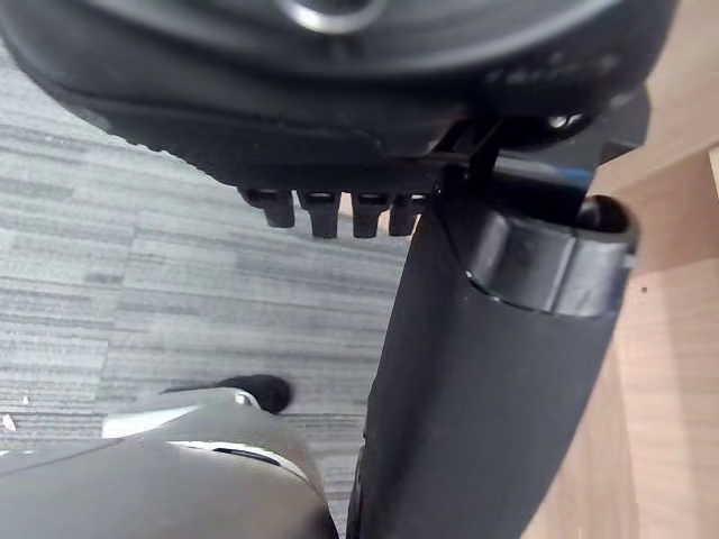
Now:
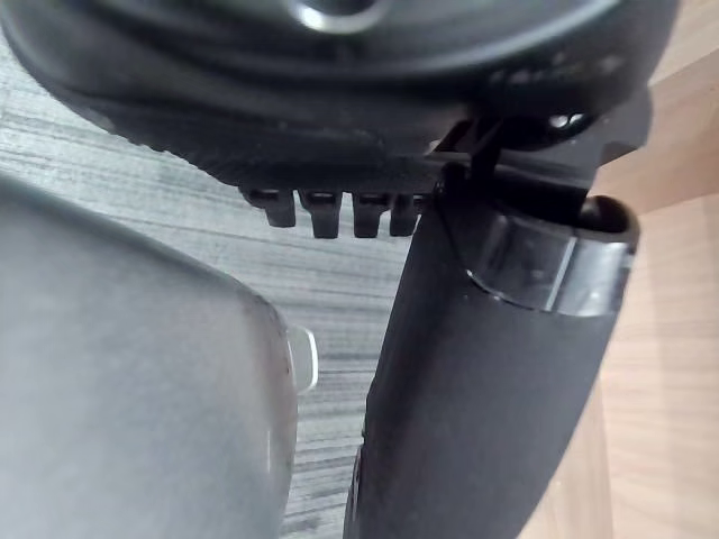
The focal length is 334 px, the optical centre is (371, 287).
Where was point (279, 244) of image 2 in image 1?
[321, 309]
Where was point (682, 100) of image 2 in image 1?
[649, 197]
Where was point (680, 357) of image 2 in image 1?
[702, 414]
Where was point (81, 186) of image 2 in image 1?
[185, 276]
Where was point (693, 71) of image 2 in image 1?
[651, 178]
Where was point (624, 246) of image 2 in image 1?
on the gripper
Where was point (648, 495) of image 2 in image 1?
out of view
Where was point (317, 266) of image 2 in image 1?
[352, 326]
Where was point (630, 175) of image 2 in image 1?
hidden
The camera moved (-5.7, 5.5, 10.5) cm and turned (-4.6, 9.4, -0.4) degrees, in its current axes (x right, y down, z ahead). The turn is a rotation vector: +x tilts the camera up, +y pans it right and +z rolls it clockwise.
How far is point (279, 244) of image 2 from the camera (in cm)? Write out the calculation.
Match in image 1: (321, 309)
Lens distortion: small
Corrected for the turn = (321, 309) rotated by (4.6, -9.4, 0.4) degrees = (263, 282)
Disparity in y = 282 - 244 = 38 px
Pixels from centre = 282 - 287 = -5 px
Depth = (focal length × move down - pixels from centre × move ahead) / disparity = (334 × 5.5 - (-5) × 10.5) / 38 = (1837 - (-52.5)) / 38 = 1889.5 / 38 = 49.7 cm
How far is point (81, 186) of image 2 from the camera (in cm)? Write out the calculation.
Match in image 1: (185, 276)
Lens distortion: small
Corrected for the turn = (185, 276) rotated by (4.6, -9.4, 0.4) degrees = (104, 244)
Disparity in y = 244 - 186 = 58 px
Pixels from centre = 244 - 287 = -43 px
Depth = (focal length × move down - pixels from centre × move ahead) / disparity = (334 × 5.5 - (-43) × 10.5) / 58 = (1837 - (-451.5)) / 58 = 2288.5 / 58 = 39.5 cm
